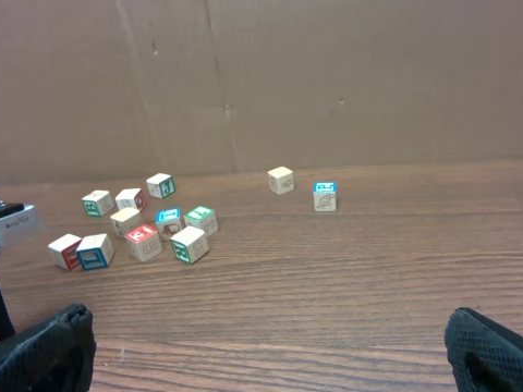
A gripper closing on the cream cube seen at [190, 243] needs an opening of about 1.7 in.
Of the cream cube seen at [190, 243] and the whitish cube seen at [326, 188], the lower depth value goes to the cream cube.
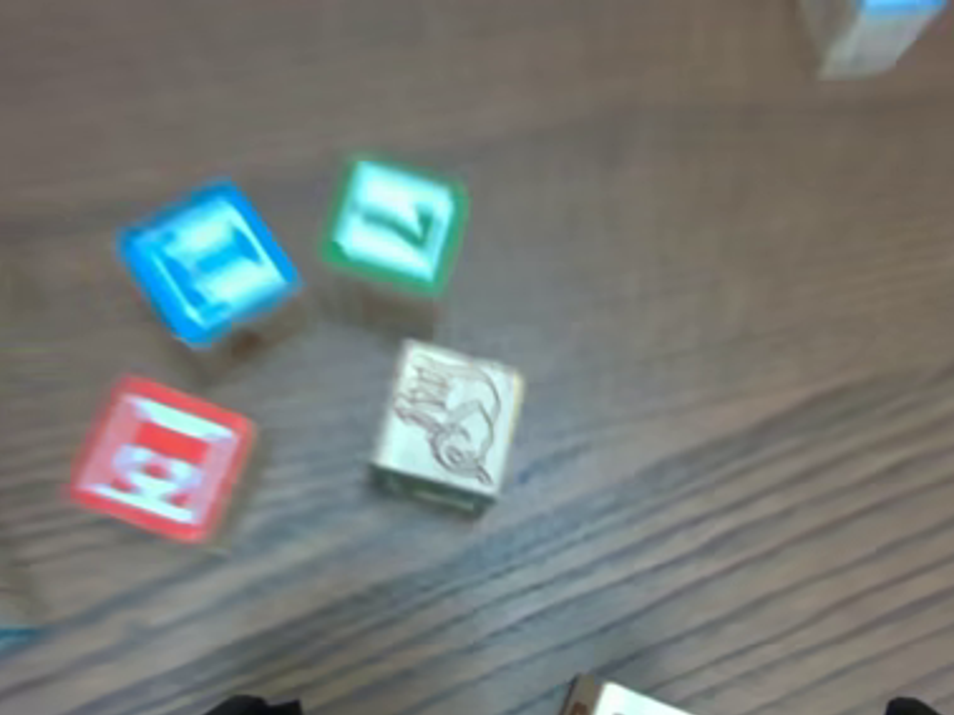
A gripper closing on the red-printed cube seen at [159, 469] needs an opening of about 1.3 in.
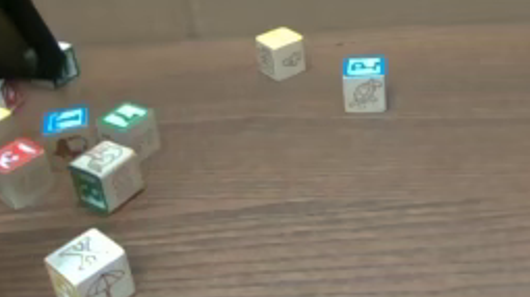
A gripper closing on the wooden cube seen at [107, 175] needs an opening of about 1.8 in.
